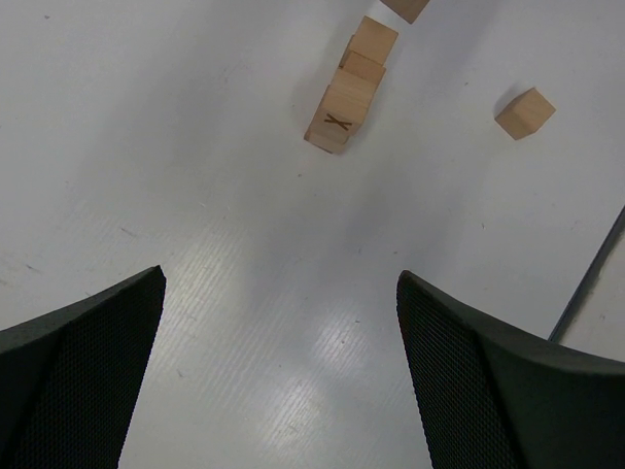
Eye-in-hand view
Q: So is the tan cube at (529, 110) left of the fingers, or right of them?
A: right
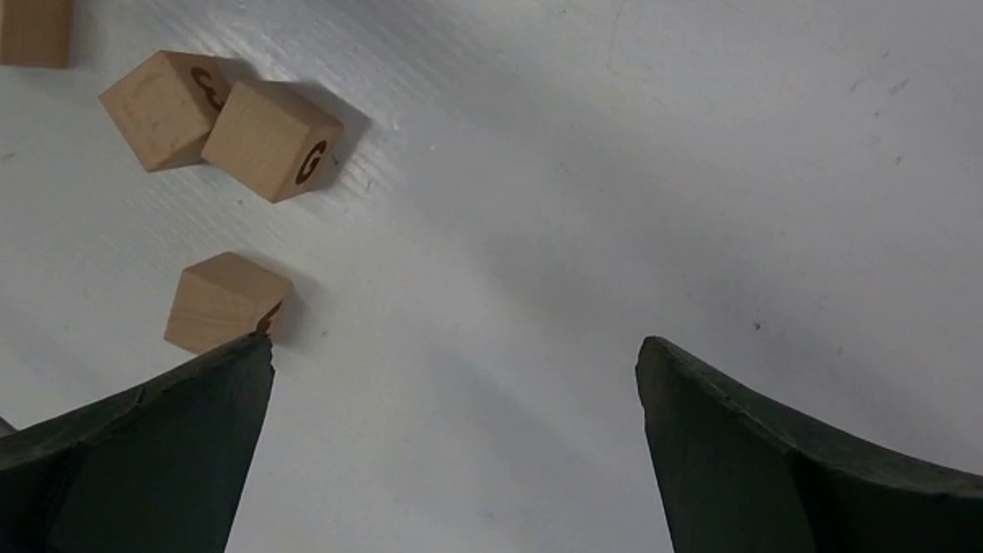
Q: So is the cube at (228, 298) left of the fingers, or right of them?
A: left
